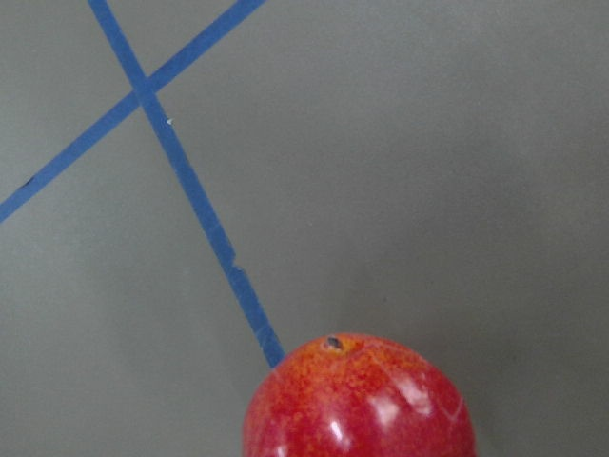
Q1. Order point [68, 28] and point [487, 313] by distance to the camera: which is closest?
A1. point [487, 313]

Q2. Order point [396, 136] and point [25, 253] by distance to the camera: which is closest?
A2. point [396, 136]

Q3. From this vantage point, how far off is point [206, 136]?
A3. roughly 21.9 cm

